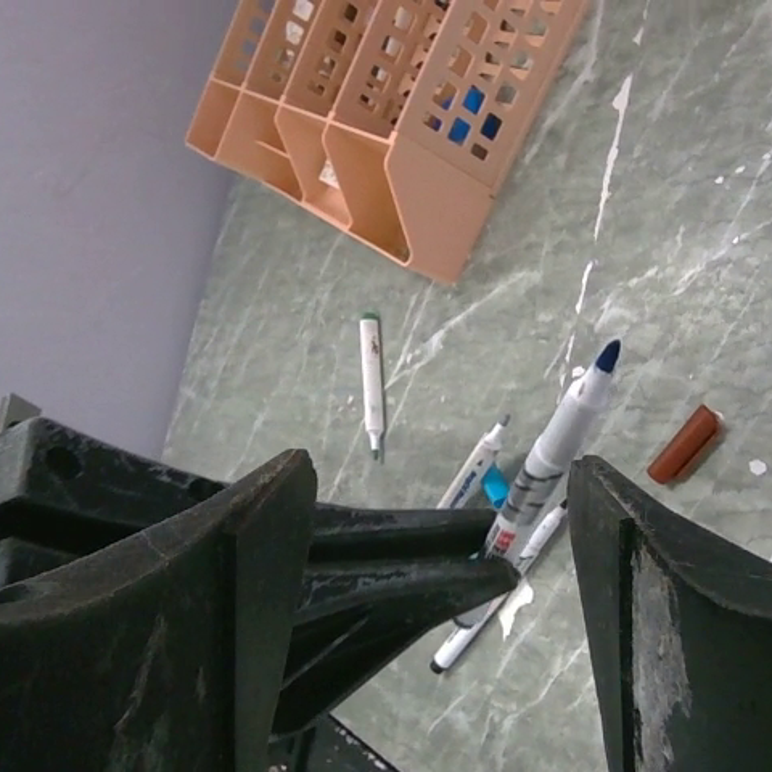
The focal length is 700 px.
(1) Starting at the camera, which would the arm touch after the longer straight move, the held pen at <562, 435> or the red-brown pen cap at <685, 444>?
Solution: The red-brown pen cap
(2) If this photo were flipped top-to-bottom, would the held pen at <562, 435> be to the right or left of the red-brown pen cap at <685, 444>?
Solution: Left
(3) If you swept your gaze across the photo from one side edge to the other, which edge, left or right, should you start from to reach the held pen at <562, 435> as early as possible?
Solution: Right
